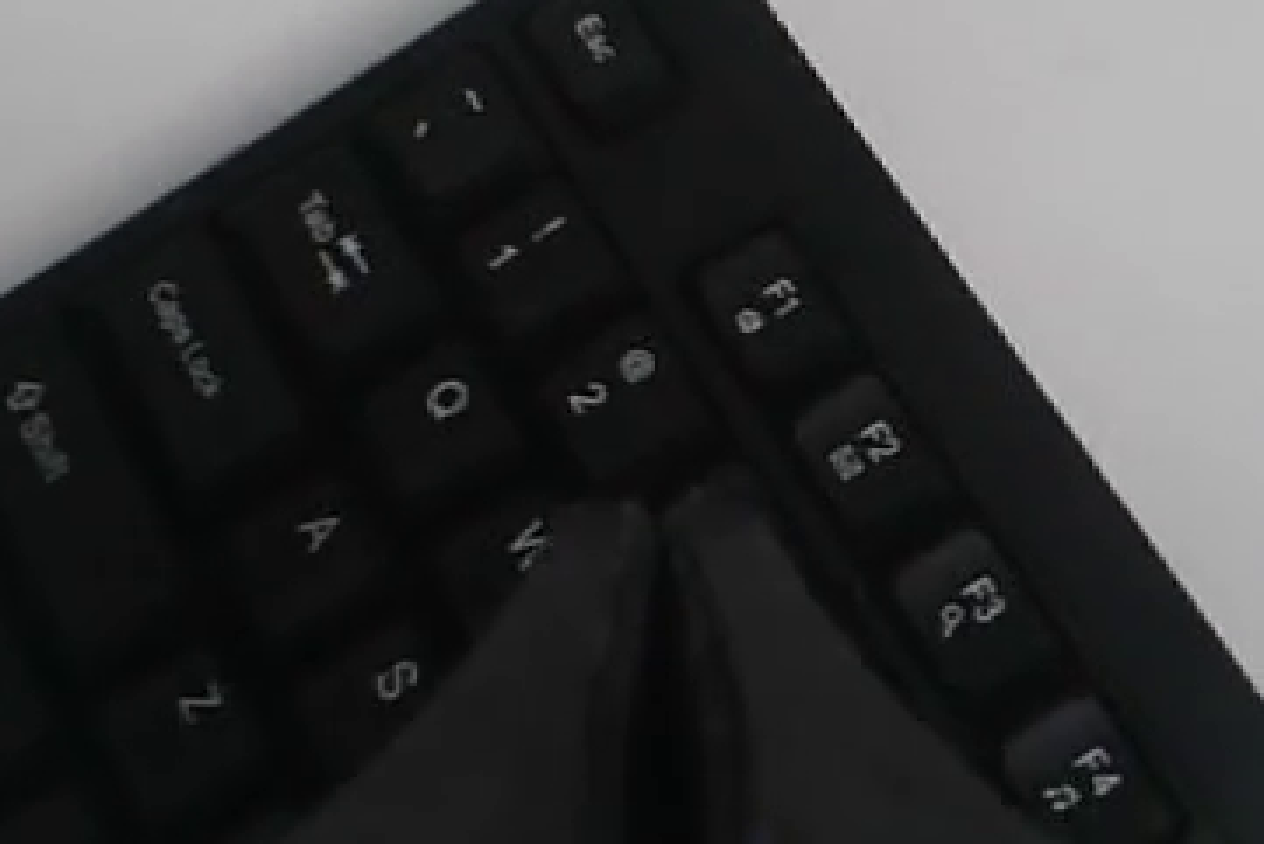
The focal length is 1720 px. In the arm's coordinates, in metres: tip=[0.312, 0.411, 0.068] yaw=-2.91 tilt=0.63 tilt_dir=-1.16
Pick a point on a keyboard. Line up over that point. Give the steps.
Keyboard: pixel (82, 597)
Where the gripper would land: (722, 710)
Offset right in the picture ~ -0.069 m
Offset up in the picture ~ 0.011 m
Picture right, in the arm's axes = (cos(yaw), sin(yaw)) = (cos(-2.91), sin(-2.91)) = (-0.973, -0.230)
Picture up, in the arm's axes = (-sin(yaw), cos(yaw)) = (0.230, -0.973)
Move = offset right * picture right + offset up * picture up = -0.069 * (-0.973, -0.230) + 0.011 * (0.230, -0.973) = (0.070, 0.005) m
Goal = tip + move = (0.312, 0.411) + (0.070, 0.005) = (0.382, 0.416) m
Distance to move = sqrt(0.070**2 + 0.005**2) = 0.070 m
Already lined up (within 0.02 m)? 0.070 >= 0.02, so no
